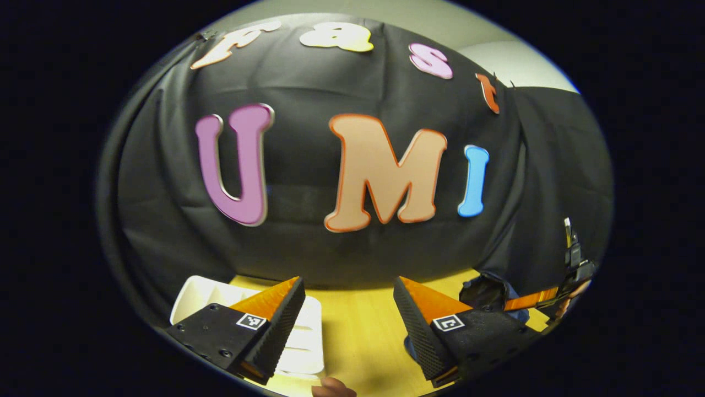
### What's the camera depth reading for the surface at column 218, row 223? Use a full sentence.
The distance from the camera to the surface at column 218, row 223 is 40.9cm.

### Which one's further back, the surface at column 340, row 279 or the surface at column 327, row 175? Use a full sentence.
Seen from the camera, of the surface at column 340, row 279 and the surface at column 327, row 175 the further one is the surface at column 340, row 279.

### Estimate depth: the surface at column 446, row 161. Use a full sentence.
The range from the camera to the surface at column 446, row 161 is 49.4cm.

